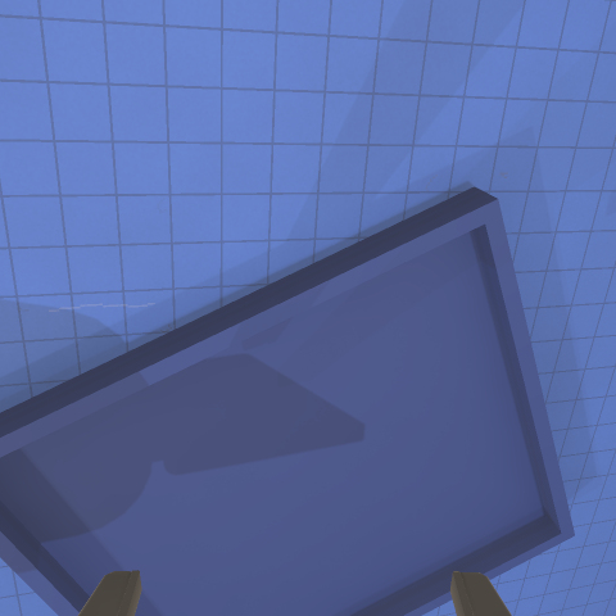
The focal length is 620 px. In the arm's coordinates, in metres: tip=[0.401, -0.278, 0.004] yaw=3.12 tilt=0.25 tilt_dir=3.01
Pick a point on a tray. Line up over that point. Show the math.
Tray: pixel (289, 443)
Going straight down, the gripper lands at: (260, 460)
Gap right in the picture ≈ 0.008 m
Gap up in the picture ≈ 0.005 m
Picture right, in the arm's axes = (cos(yaw), sin(yaw)) = (cos(3.12), sin(3.12)) = (-1.000, 0.022)
Picture up, in the arm's axes = (-sin(yaw), cos(yaw)) = (-0.022, -1.000)
Move = gap right * picture right + gap up * picture up = 0.008 * (-1.000, 0.022) + 0.005 * (-0.022, -1.000) = (-0.008, -0.005) m
New position = tip + move = (0.401, -0.278) + (-0.008, -0.005) = (0.393, -0.283) m
Length of the move = sqrt((-0.008)^2 + (-0.005)^2) = 0.009 m
Lined up to begin with (within 0.02 m)? 0.009 < 0.02, so yes
